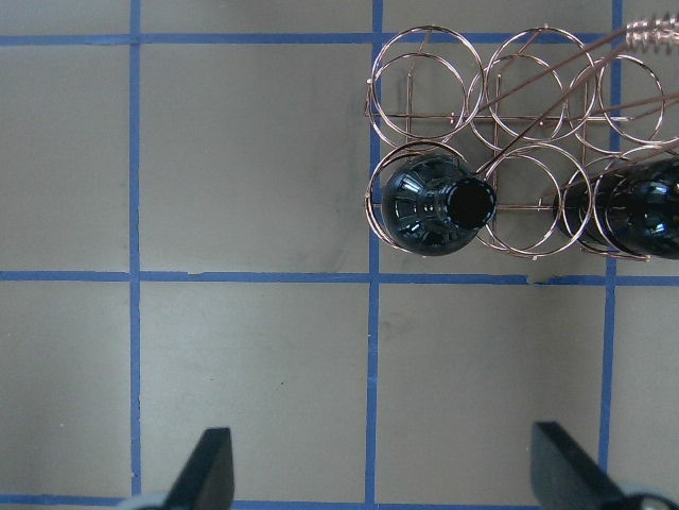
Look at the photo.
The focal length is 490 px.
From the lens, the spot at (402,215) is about 32.4cm away.
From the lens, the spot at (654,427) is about 49.9cm away.
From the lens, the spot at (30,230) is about 50.2cm away.
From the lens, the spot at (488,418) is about 50.2cm away.
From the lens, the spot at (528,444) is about 50.2cm away.
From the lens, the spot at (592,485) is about 11.1cm away.
